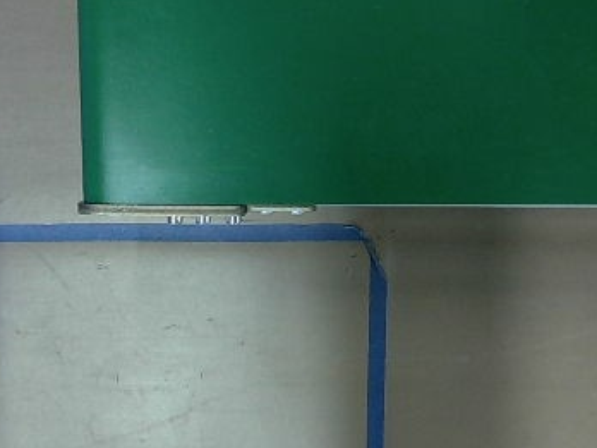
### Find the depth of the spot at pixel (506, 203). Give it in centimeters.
37.9 centimeters

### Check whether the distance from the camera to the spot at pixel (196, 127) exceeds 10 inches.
yes

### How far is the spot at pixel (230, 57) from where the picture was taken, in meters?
0.374 meters

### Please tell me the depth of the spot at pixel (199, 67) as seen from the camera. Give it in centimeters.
37.5 centimeters

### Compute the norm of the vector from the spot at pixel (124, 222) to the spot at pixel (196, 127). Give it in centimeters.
10.1 centimeters

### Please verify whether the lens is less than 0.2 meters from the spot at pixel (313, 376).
no

